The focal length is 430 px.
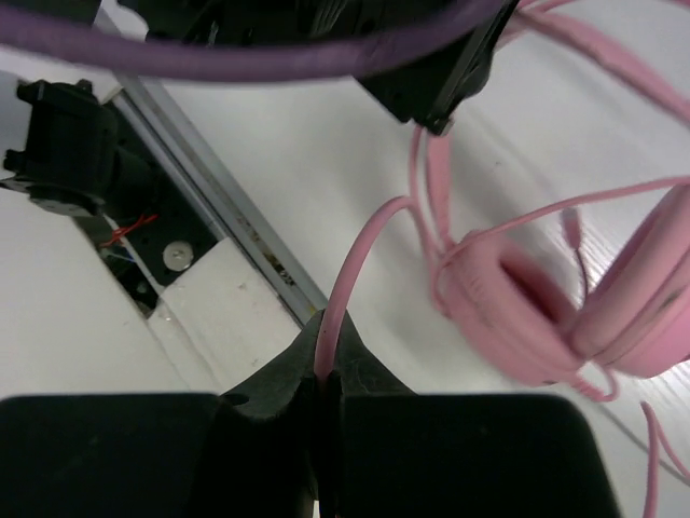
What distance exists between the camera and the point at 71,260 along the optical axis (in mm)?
435

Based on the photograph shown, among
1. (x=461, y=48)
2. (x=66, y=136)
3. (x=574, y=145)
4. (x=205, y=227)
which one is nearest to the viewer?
(x=461, y=48)

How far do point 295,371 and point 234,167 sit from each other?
0.353m

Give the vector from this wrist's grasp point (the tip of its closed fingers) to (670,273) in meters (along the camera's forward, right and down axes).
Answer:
(0.043, 0.153, -0.014)

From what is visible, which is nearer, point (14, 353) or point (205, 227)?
point (205, 227)

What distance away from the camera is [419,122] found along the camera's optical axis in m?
0.203

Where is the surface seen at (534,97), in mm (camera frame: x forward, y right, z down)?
(364, 161, -142)

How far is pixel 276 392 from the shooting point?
7.7cm

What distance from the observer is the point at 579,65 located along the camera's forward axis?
36.0 centimetres

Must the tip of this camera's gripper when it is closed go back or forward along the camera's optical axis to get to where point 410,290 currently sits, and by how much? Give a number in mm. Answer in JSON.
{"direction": "forward", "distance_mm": 217}

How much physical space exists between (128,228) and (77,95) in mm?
142

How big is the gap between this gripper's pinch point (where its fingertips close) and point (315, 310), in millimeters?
233

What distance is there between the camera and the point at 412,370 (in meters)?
0.359

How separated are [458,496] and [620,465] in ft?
1.257

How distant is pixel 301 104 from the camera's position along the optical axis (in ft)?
1.322

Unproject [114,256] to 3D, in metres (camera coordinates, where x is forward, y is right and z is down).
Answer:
(0.431, -0.237, -0.006)

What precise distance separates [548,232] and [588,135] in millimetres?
89

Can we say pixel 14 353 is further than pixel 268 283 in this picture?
Yes

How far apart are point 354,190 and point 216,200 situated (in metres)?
0.134

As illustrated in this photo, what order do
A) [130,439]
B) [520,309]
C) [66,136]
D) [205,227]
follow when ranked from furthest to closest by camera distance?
[205,227]
[66,136]
[520,309]
[130,439]

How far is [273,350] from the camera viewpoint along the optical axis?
38.0 cm

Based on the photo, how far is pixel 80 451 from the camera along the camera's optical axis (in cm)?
3.1

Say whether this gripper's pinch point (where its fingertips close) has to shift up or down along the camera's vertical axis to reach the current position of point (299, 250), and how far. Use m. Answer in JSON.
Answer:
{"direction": "up", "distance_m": 0.030}

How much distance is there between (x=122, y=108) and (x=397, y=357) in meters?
0.373

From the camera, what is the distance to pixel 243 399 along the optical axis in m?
0.071

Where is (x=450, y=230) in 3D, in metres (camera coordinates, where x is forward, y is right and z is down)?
(0.365, 0.088, -0.027)

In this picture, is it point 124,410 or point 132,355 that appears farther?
point 132,355
